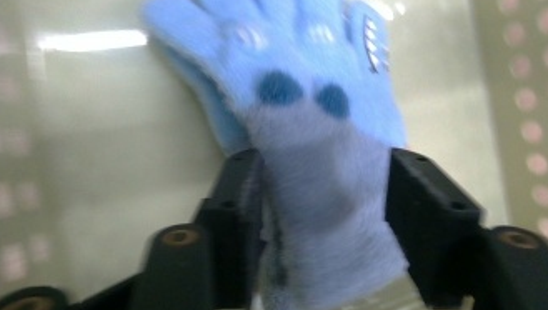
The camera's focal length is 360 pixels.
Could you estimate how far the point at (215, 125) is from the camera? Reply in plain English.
I'd estimate 0.114 meters.
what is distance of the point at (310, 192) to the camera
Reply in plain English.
I'd estimate 0.102 meters.
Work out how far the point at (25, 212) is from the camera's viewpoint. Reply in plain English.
Around 0.115 meters.
